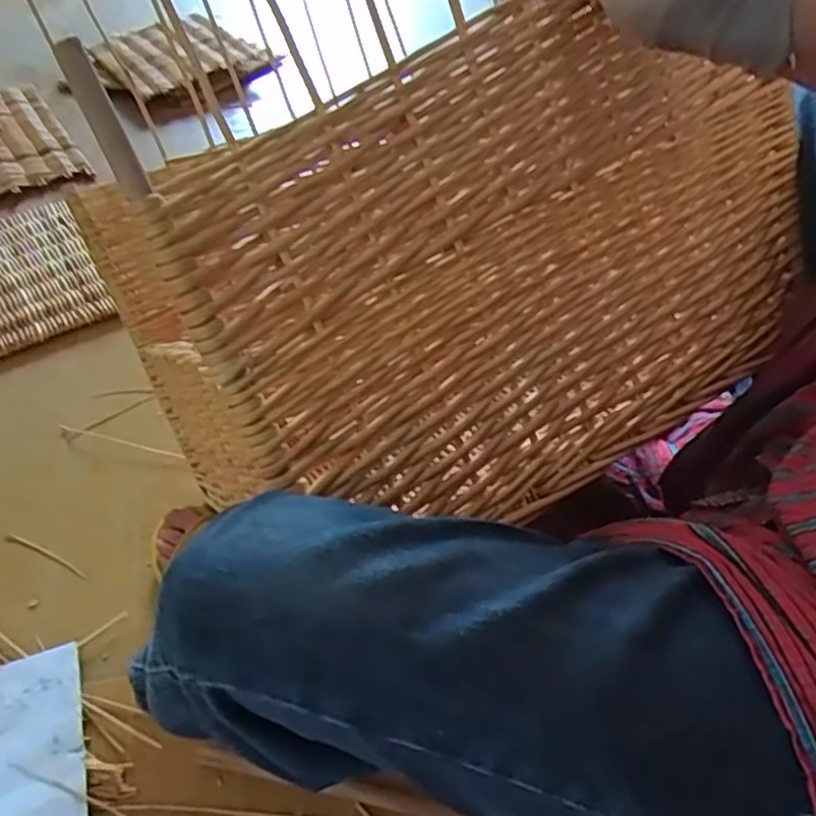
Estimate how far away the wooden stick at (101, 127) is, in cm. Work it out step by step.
Edges: (61, 39), (142, 196)
Physical span ≈ 9.1 cm
Span in pixels = √((142 - 61)² + (196 - 39)²) = 177 px
Focal length ≈ 690 px
Depth = focal length · physical span / span in pixels = 690 · 9.1 / 177 = 35.5 cm
